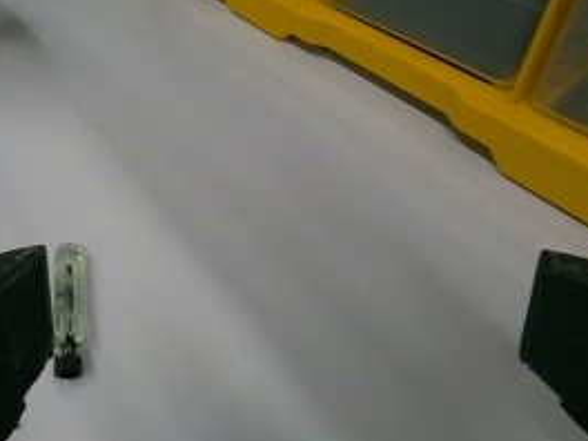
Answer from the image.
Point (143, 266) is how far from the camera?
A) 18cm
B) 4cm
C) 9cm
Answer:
A) 18cm
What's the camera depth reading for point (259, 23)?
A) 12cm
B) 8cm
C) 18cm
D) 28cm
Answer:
D) 28cm
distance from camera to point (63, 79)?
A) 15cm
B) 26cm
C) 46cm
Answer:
B) 26cm
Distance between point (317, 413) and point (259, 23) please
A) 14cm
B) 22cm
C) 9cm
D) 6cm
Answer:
B) 22cm
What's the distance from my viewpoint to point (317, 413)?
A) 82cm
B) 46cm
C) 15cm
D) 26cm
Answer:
C) 15cm
